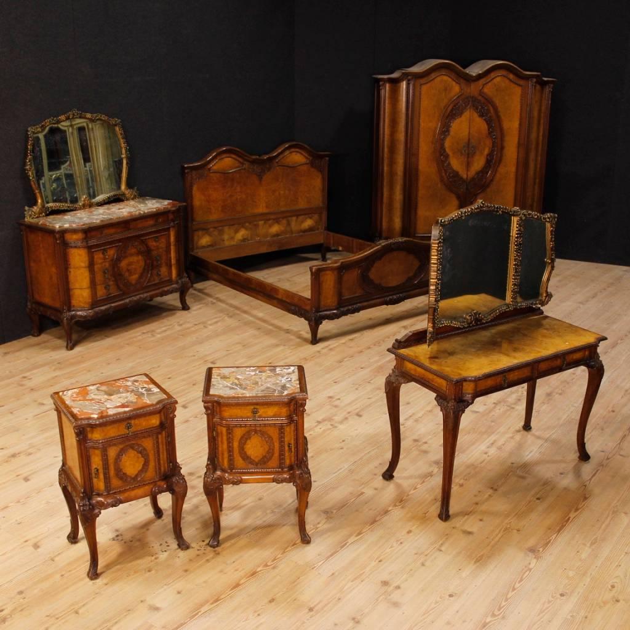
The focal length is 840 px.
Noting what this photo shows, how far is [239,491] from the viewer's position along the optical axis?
4.06m

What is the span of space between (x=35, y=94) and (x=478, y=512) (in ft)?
13.8

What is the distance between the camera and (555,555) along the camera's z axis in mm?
3537

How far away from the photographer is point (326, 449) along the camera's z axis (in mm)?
4465

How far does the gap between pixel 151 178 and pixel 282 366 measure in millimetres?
3665

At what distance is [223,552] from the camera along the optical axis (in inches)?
140

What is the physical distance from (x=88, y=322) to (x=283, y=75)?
3.15m

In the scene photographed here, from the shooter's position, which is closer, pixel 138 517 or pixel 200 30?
pixel 138 517

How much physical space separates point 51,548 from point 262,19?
5.46m

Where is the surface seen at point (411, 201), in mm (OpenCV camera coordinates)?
(835, -985, 7312)

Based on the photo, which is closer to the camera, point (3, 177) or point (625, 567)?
point (625, 567)

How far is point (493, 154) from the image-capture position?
300 inches

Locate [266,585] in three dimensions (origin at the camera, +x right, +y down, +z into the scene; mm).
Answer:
(-192, 1077, 3355)

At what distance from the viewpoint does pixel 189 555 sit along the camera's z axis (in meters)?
3.54

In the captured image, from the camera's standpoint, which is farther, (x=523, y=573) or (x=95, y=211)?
(x=95, y=211)

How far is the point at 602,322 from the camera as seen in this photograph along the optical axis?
6477mm

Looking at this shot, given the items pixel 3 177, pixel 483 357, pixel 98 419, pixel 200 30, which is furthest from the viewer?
pixel 200 30

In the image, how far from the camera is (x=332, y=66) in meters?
8.09

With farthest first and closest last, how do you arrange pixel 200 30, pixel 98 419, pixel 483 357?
pixel 200 30, pixel 483 357, pixel 98 419

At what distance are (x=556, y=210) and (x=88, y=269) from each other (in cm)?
490

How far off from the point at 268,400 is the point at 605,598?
152cm

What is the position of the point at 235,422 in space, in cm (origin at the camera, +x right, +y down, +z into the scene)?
(-32, 44, 343)

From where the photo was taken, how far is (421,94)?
23.2ft
